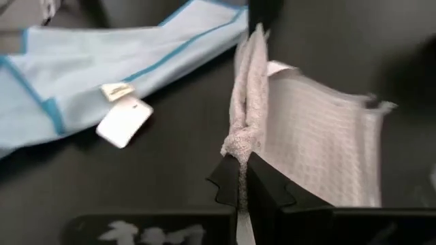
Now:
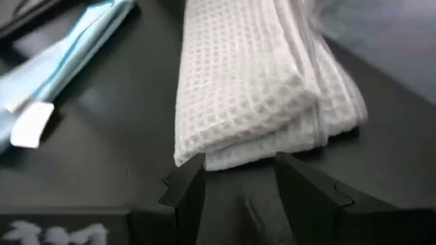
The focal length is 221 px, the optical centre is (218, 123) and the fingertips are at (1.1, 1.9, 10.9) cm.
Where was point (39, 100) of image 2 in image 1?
[138, 97]
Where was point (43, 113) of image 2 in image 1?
[140, 114]
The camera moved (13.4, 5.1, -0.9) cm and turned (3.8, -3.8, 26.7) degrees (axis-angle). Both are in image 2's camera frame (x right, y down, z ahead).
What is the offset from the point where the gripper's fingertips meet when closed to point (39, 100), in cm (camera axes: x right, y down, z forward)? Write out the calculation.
Match in image 1: (138, 97)
Lens distortion: small
Corrected for the turn = (138, 97) rotated by (-3.8, 3.8, -26.7) degrees = (154, 146)
Parallax in x = 154 − 39 = 115 px
Pixels from centre = 154 − 218 = -64 px
Depth = (focal length × move right − pixels from centre × move ahead) / parallax = (221 × 13.4 − (-64) × (-0.9)) / 115 = (2961.4 − 57.6) / 115 = 2903.8 / 115 = 25.3 cm
Right of the camera ≈ -20.8 cm
Down from the camera ≈ -2.6 cm
From the fingertips = (right, down, depth) − fingertips = (-20.8, -2.6, 25.3) − (1.1, 1.9, 10.9) = (-21.9, -4.5, 14.4) cm
If I closed now, would that point be between the fingertips? no
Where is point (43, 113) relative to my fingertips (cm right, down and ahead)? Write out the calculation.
Match in image 1: (140, 114)
Lens distortion: small
Corrected for the turn = (140, 114) rotated by (-3.8, 3.8, -26.7) degrees = (163, 160)
Parallax in x = 163 − 43 = 120 px
Pixels from centre = 163 − 218 = -55 px
Depth = (focal length × move right − pixels from centre × move ahead) / parallax = (221 × 13.4 − (-55) × (-0.9)) / 120 = (2961.4 − 49.5) / 120 = 2911.9 / 120 = 24.3 cm
Right of the camera ≈ -19.5 cm
Down from the camera ≈ -1.0 cm
From the fingertips = (right, down, depth) − fingertips = (-19.5, -1.0, 24.3) − (1.1, 1.9, 10.9) = (-20.6, -2.9, 13.4) cm
If I closed now, would that point be between the fingertips? no
